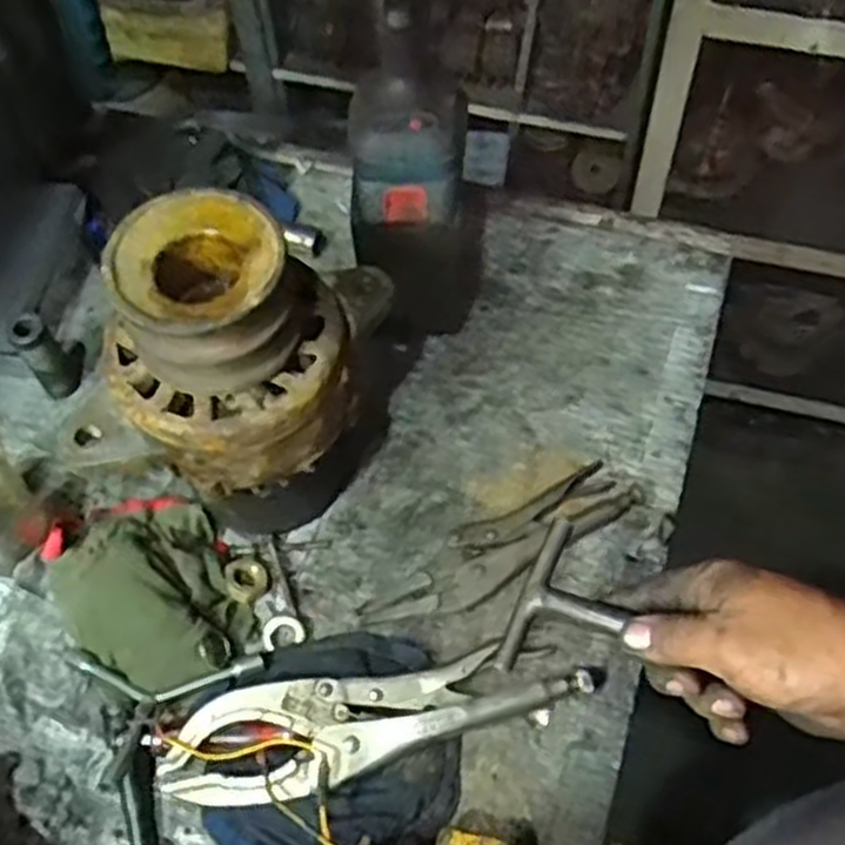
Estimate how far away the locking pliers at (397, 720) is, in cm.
57.7
